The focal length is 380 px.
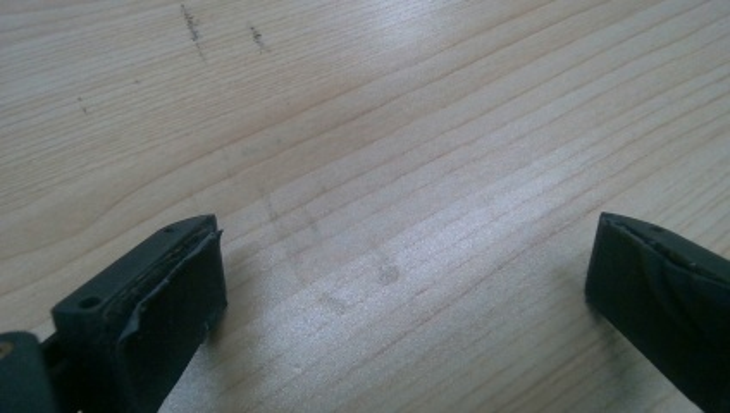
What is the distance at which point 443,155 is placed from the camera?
11.6cm

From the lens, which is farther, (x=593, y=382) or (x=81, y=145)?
(x=81, y=145)

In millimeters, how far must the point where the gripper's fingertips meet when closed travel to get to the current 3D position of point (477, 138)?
39

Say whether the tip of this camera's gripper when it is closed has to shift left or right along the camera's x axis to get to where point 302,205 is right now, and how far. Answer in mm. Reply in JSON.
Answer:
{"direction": "left", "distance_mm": 28}

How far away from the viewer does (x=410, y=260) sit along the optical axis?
10.1cm

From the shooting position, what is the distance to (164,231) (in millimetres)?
77

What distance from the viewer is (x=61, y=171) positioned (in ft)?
0.375

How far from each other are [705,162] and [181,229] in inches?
5.87

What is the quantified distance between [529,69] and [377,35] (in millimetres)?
56

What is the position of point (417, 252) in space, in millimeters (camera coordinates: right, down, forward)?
(14, 12, 102)

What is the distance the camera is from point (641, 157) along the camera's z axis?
116mm

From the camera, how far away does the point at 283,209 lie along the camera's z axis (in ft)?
0.356

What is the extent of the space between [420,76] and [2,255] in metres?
0.136

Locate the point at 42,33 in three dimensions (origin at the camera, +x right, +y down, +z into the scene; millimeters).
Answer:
(-123, -66, 141)

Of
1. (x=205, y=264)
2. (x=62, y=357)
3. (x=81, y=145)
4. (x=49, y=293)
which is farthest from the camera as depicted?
(x=81, y=145)

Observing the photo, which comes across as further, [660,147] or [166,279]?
[660,147]

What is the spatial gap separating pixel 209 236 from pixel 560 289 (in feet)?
0.288

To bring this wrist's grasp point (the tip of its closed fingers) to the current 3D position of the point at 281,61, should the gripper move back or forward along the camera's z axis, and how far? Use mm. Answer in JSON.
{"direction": "forward", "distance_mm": 20}

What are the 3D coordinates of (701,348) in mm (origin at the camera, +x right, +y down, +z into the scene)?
(55, 23, 61)

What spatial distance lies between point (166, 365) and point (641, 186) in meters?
0.131

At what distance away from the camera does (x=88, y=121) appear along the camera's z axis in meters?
0.123

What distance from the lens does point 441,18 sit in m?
0.143

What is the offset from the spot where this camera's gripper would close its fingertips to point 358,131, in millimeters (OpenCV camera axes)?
(-12, -32, 7)

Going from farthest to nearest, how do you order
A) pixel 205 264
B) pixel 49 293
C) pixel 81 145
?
pixel 81 145
pixel 49 293
pixel 205 264

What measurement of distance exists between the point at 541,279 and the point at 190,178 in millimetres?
105

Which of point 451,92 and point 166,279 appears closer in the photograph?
point 166,279

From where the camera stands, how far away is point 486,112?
123 millimetres
